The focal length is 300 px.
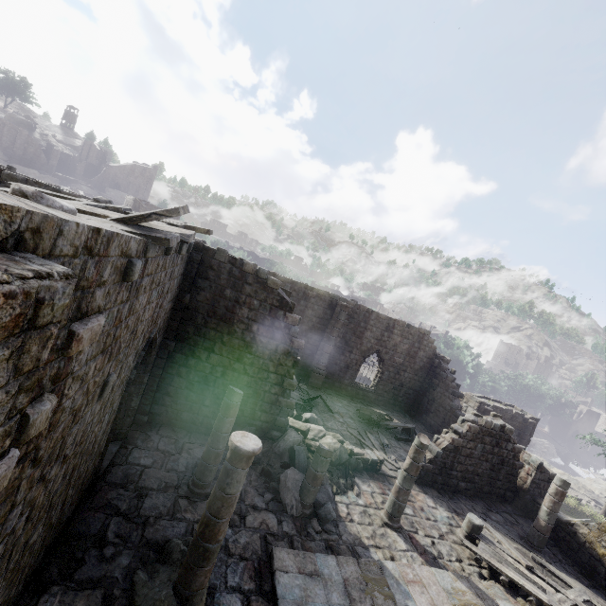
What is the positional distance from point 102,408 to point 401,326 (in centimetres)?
2105

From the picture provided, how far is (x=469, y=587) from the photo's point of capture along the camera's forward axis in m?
9.03

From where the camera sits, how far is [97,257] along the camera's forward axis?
3504 mm

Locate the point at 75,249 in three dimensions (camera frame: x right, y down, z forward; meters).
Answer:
(-2.20, -0.52, 2.93)

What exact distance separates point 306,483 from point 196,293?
7.54 metres

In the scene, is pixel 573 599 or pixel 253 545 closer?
pixel 253 545

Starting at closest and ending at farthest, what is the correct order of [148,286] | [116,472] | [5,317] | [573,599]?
[5,317], [148,286], [116,472], [573,599]

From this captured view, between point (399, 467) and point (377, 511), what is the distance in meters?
3.74

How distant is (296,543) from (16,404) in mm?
9168

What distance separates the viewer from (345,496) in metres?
11.5

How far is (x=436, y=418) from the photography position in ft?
74.4

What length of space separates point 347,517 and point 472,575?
4432 mm

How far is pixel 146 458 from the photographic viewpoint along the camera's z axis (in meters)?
9.61

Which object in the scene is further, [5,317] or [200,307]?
[200,307]

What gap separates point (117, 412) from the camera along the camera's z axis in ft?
25.6

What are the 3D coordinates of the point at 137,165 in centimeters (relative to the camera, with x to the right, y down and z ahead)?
(-4073, -3396, 7469)

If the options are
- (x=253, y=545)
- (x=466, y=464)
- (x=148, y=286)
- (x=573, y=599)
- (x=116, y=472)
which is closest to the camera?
(x=148, y=286)

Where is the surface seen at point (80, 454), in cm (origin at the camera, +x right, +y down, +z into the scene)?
(-435, 296, 594)

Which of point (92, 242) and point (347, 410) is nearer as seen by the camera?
point (92, 242)

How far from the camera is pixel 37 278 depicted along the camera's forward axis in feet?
5.99

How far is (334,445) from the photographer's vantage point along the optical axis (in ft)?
42.1

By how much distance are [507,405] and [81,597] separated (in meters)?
33.2

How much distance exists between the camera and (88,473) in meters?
7.18
